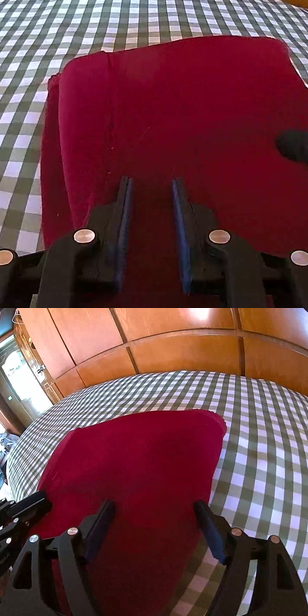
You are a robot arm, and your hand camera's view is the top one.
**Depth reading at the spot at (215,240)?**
about 8.0 centimetres

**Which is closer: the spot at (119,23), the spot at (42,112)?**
the spot at (42,112)

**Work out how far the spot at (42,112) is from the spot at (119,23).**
about 18.3 centimetres

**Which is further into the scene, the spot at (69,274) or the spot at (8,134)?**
the spot at (8,134)

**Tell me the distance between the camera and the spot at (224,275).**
about 6.9 centimetres

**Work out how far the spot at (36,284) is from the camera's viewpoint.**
about 6.7 centimetres

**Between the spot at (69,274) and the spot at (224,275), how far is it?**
about 4.3 centimetres

